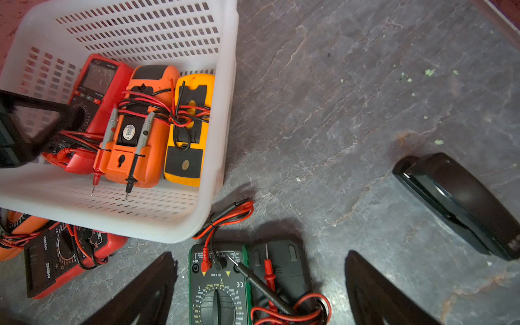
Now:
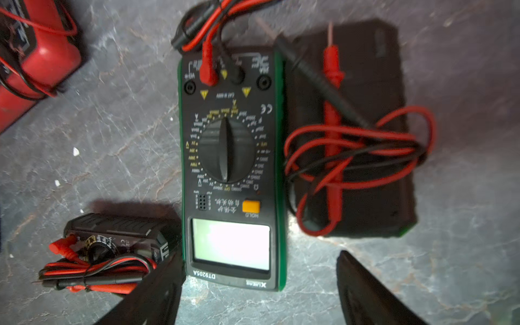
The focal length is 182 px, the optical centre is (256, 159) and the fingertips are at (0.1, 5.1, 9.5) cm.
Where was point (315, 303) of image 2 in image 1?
out of view
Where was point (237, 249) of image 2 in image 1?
out of view
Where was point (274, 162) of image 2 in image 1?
[247, 321]
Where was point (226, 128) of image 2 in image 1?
[216, 296]
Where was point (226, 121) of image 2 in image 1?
[216, 292]
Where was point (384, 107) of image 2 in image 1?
[299, 290]
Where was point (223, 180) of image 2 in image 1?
out of view
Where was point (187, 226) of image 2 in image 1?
out of view
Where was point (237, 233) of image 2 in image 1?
out of view
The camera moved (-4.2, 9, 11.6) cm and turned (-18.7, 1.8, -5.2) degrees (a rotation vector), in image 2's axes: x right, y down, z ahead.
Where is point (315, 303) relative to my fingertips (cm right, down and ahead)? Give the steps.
Same point in image 1: out of view, so can't triangulate
Depth ≈ 15.9 cm
Right of the camera ≈ 5.1 cm
Down from the camera ≈ 11.7 cm
From the fingertips = (right, down, depth) − fingertips = (5.1, 11.7, 15.9) − (0.1, 5.1, 9.5) = (5.0, 6.6, 6.4) cm
Between the fingers? no
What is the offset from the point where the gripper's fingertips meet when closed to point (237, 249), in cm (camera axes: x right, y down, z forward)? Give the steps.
Same point in image 1: out of view, so can't triangulate
Depth ≈ 14.1 cm
Right of the camera ≈ -1.5 cm
Down from the camera ≈ 6.5 cm
From the fingertips = (right, down, depth) − fingertips = (-1.5, 6.5, 14.1) − (0.1, 5.1, 9.5) = (-1.6, 1.4, 4.6) cm
Between the fingers? no
